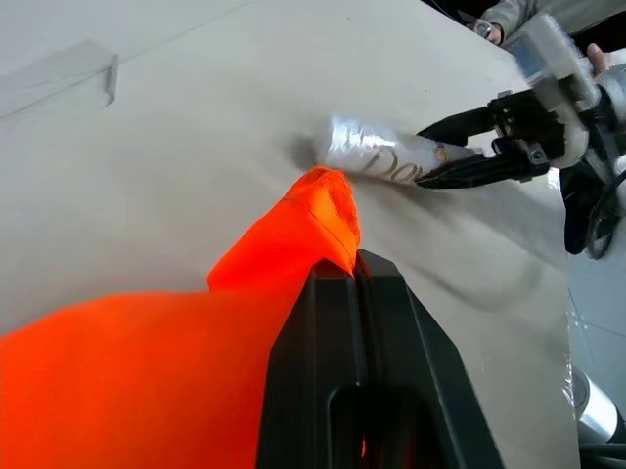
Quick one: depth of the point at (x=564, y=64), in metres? Approximately 0.227 metres.
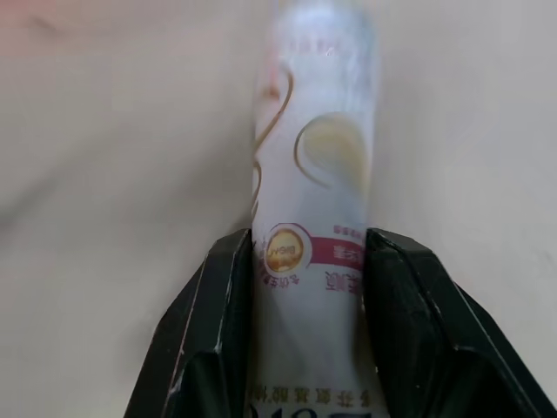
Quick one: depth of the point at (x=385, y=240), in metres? Approximately 0.084 metres.
